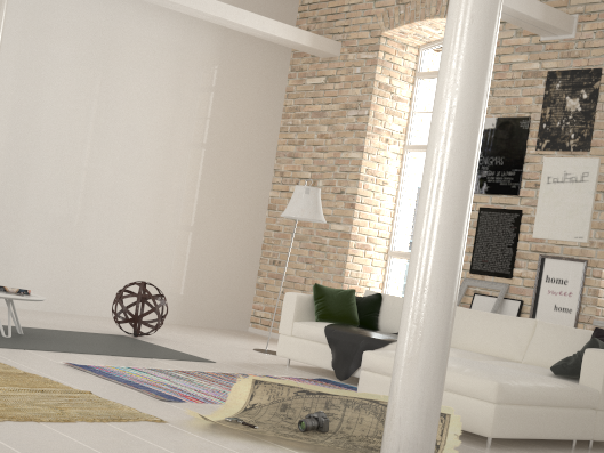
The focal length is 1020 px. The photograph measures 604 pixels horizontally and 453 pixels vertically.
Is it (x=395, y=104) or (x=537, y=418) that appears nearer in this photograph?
(x=537, y=418)

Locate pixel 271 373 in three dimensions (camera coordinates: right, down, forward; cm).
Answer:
(-26, 123, 845)

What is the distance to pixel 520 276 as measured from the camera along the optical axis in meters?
10.1

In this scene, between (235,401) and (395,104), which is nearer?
(235,401)

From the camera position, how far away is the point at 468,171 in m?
4.69

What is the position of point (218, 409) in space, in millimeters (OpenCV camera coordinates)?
(-496, 1085, 6004)

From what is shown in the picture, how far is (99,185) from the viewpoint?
447 inches

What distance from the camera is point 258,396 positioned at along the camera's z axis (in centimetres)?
616

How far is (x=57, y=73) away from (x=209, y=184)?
241 cm

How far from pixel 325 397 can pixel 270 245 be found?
684 centimetres

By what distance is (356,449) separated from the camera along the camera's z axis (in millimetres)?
5425

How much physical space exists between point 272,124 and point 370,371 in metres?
6.43

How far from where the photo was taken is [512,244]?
10165mm

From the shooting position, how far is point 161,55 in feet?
38.7

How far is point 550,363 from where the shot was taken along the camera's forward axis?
8055mm

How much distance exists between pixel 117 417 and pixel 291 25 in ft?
28.5

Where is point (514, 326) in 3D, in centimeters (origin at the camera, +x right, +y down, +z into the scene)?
(171, 82, 845)

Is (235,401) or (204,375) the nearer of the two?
(235,401)

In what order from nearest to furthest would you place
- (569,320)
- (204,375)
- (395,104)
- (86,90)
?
1. (204,375)
2. (569,320)
3. (86,90)
4. (395,104)

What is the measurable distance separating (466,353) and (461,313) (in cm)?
85

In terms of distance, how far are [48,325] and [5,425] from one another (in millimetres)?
5045

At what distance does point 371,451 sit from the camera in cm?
544

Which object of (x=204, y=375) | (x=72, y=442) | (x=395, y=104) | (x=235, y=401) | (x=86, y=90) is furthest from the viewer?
(x=395, y=104)
